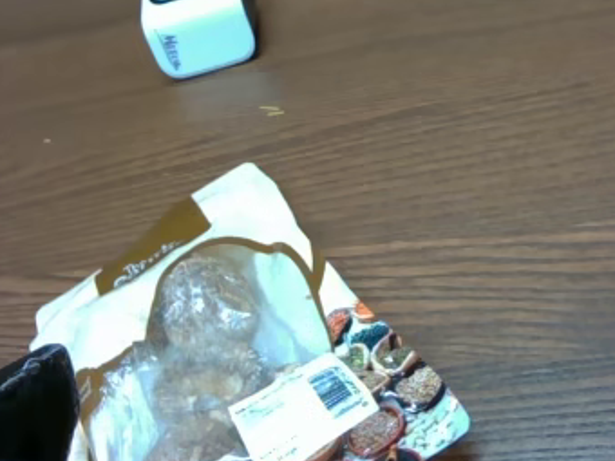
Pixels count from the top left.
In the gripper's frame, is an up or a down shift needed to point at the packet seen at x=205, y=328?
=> down
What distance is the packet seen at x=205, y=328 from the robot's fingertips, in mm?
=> 194 mm
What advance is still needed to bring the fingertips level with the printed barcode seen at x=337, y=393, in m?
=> 0.095 m
